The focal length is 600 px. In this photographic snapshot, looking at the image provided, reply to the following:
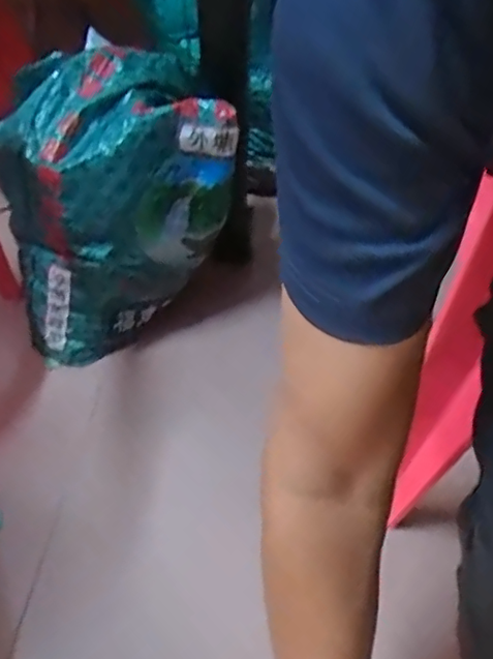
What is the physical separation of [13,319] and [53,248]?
24.26 inches

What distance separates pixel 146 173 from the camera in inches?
28.56

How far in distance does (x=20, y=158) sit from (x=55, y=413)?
13.08 inches

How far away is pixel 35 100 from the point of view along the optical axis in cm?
72.9

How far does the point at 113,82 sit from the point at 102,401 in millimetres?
418

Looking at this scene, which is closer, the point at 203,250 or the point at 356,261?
the point at 356,261

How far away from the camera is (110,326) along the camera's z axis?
0.826 metres

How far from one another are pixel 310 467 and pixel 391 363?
0.072 metres

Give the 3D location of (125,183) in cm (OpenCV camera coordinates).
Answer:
(-14.6, -17.6, 72.5)

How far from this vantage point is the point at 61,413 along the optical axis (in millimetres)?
811

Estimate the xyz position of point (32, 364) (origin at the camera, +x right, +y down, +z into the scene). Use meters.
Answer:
(-0.308, 0.051, 0.858)

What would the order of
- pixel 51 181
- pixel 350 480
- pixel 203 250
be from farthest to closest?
pixel 203 250 → pixel 51 181 → pixel 350 480

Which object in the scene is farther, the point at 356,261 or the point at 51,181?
the point at 51,181

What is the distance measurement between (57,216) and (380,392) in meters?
0.561

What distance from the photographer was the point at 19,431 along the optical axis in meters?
0.774

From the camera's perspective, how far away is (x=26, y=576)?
0.683m

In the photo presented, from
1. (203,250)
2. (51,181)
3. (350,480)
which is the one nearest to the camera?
(350,480)

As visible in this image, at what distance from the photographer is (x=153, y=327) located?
2.849ft

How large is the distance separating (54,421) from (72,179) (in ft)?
1.044

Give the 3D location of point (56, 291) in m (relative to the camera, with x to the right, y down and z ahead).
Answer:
(-0.255, -0.051, 0.800)

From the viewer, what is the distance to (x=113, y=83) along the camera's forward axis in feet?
2.429

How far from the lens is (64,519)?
0.727m

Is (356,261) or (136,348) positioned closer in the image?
(356,261)
